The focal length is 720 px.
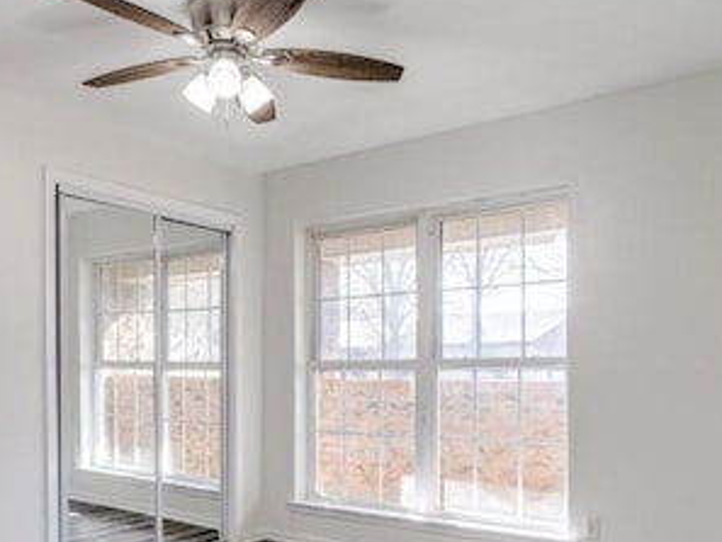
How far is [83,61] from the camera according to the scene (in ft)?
10.9

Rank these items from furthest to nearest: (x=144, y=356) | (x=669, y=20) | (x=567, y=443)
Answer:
(x=144, y=356) → (x=567, y=443) → (x=669, y=20)

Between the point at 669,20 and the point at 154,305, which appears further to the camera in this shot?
the point at 154,305

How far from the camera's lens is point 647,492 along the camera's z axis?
11.0 feet

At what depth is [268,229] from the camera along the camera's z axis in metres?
5.02

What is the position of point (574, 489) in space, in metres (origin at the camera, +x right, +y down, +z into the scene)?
(1.10, 1.13, 3.57)

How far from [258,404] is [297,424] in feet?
1.10

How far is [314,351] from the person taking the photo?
4.80 m

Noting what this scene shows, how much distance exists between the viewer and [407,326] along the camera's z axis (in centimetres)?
439

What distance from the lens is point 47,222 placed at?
374 cm

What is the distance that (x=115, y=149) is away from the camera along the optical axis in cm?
412

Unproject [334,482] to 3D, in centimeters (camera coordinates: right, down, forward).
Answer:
(-18, 141, 462)

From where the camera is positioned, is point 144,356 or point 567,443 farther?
point 144,356

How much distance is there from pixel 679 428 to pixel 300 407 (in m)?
2.38

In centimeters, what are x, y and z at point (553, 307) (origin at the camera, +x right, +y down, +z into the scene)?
(102, 21, 383)

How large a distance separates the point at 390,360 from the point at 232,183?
158 cm

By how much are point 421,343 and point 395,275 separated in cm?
49

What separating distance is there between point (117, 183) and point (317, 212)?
4.18 ft

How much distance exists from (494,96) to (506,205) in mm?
634

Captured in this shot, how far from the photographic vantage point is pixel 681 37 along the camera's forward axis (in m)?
3.08

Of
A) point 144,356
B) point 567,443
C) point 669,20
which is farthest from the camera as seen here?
point 144,356

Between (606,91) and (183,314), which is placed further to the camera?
(183,314)

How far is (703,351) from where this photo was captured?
10.8ft
